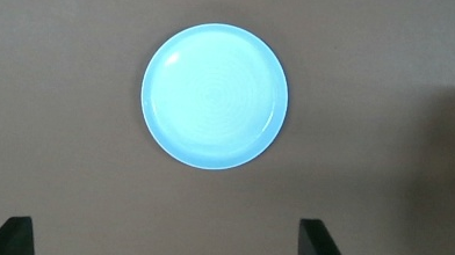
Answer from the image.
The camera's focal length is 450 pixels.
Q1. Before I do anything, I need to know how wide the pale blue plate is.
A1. 19 centimetres

